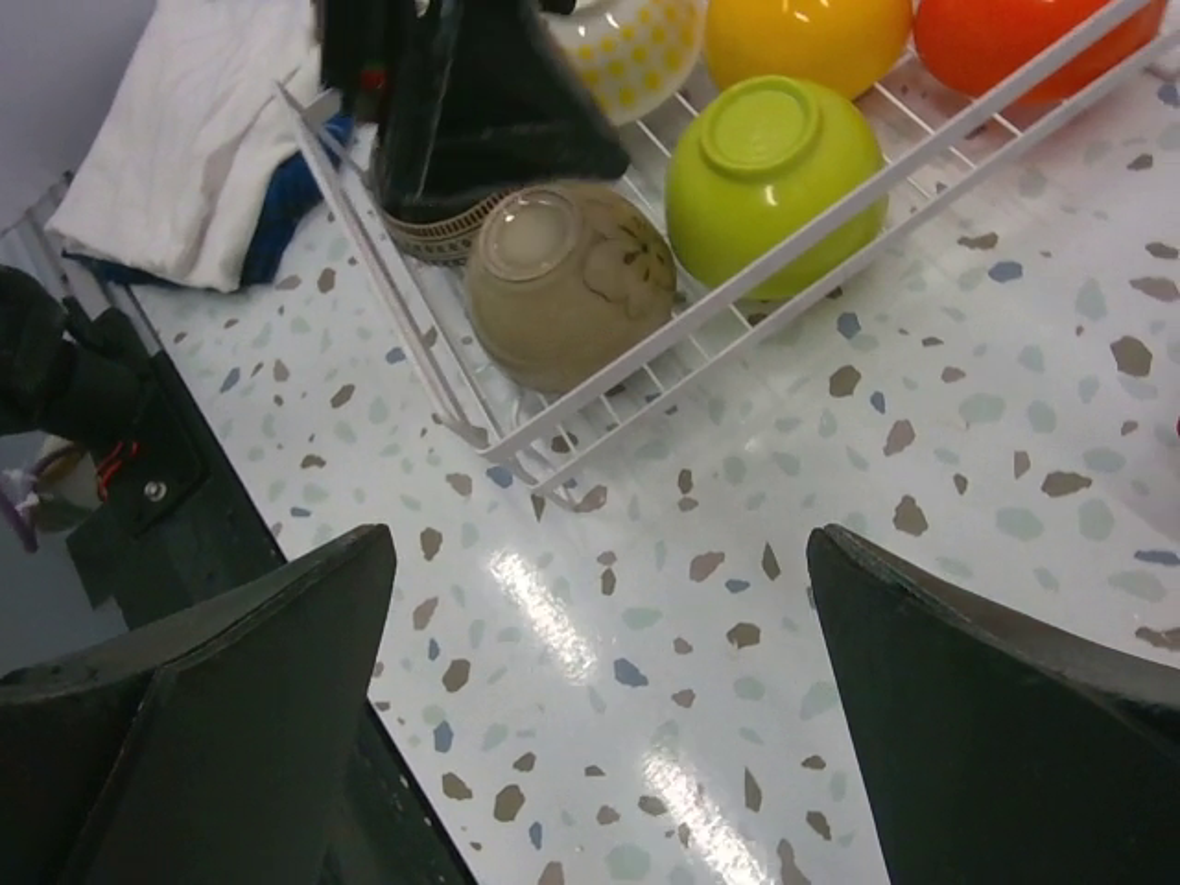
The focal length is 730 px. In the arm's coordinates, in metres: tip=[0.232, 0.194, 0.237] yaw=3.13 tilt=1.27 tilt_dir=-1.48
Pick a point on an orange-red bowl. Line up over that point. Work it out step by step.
Orange-red bowl: pixel (972, 41)
Going straight down, the gripper lands at: (751, 656)
Offset right in the image ≈ 0.133 m
Offset up in the image ≈ 0.267 m
Image right, in the arm's axes = (cos(yaw), sin(yaw)) = (cos(3.13), sin(3.13)) = (-1.000, 0.012)
Image up, in the arm's axes = (-sin(yaw), cos(yaw)) = (-0.012, -1.000)
Move = offset right × image right + offset up × image up = 0.133 × (-1.000, 0.012) + 0.267 × (-0.012, -1.000) = (-0.136, -0.265) m
Target = tip + move = (0.232, 0.194) + (-0.136, -0.265) = (0.096, -0.071) m
Distance to move = √((-0.136)² + (-0.265)²) = 0.298 m
Lined up before moving (within 0.02 m)? 0.298 ≥ 0.02, so no
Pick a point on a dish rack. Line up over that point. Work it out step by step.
Dish rack: pixel (944, 139)
Going straight down, the gripper lands at: (751, 656)
Offset right in the image ≈ 0.106 m
Offset up in the image ≈ 0.189 m
Image right, in the arm's axes = (cos(yaw), sin(yaw)) = (cos(3.13), sin(3.13)) = (-1.000, 0.012)
Image up, in the arm's axes = (-sin(yaw), cos(yaw)) = (-0.012, -1.000)
Move = offset right × image right + offset up × image up = 0.106 × (-1.000, 0.012) + 0.189 × (-0.012, -1.000) = (-0.108, -0.188) m
Target = tip + move = (0.232, 0.194) + (-0.108, -0.188) = (0.124, 0.006) m
Distance to move = √((-0.108)² + (-0.188)²) = 0.217 m
Lined up before moving (within 0.02 m)? 0.217 ≥ 0.02, so no
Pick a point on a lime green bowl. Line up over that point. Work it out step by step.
Lime green bowl: pixel (780, 146)
Going straight down, the gripper lands at: (751, 656)
Offset right in the image ≈ 0.042 m
Offset up in the image ≈ 0.201 m
Image right, in the arm's axes = (cos(yaw), sin(yaw)) = (cos(3.13), sin(3.13)) = (-1.000, 0.012)
Image up, in the arm's axes = (-sin(yaw), cos(yaw)) = (-0.012, -1.000)
Move = offset right × image right + offset up × image up = 0.042 × (-1.000, 0.012) + 0.201 × (-0.012, -1.000) = (-0.044, -0.200) m
Target = tip + move = (0.232, 0.194) + (-0.044, -0.200) = (0.188, -0.006) m
Distance to move = √((-0.044)² + (-0.200)²) = 0.205 m
Lined up before moving (within 0.02 m)? 0.205 ≥ 0.02, so no
